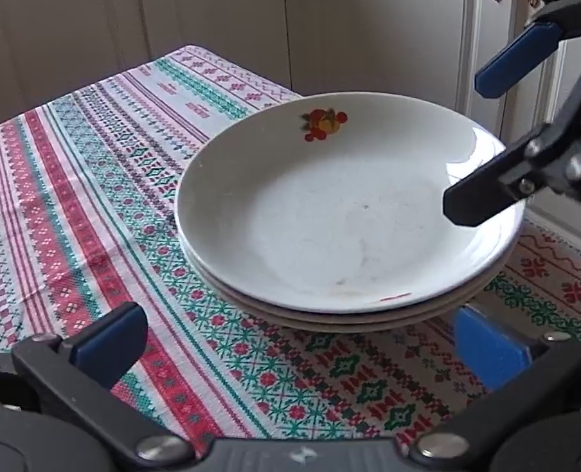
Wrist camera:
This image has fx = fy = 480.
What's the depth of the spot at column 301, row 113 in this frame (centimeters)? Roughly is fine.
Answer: ~31 centimetres
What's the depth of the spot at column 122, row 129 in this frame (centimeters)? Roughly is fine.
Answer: ~40 centimetres
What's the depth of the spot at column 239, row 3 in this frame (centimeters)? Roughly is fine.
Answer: ~105 centimetres
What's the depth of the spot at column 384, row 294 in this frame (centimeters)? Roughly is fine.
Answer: ~23 centimetres
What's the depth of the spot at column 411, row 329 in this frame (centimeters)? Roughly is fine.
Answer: ~22 centimetres
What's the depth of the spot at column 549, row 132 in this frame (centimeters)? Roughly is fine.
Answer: ~13 centimetres
